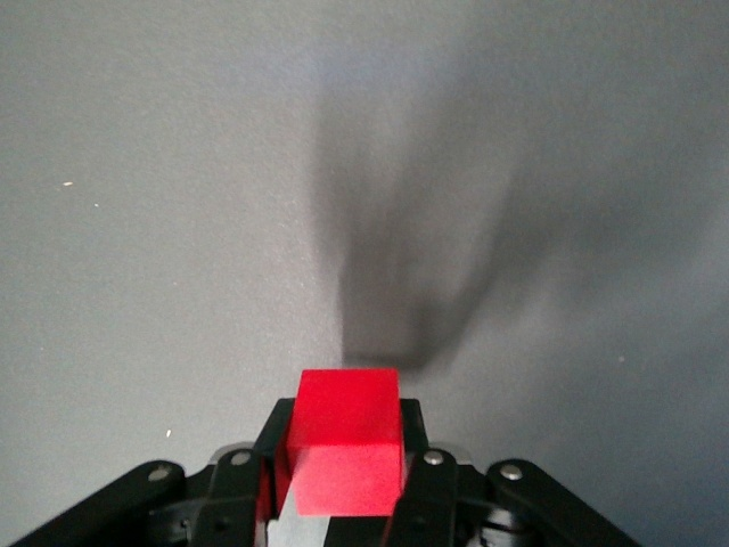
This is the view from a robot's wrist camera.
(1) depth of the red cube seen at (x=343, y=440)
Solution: 0.130m
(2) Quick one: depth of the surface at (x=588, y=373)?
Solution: 0.176m
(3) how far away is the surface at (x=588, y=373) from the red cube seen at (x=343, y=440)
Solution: 0.107m
